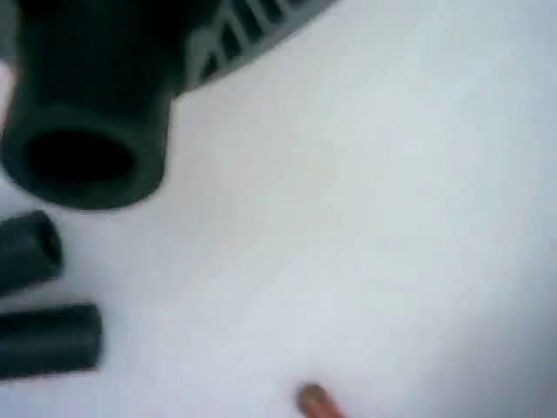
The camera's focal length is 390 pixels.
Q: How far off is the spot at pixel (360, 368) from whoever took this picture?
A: 19.0 cm.
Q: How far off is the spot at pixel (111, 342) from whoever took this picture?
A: 20.6 cm.
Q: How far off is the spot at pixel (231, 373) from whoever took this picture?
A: 19.4 cm.
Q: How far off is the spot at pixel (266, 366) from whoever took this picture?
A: 19.4 cm.
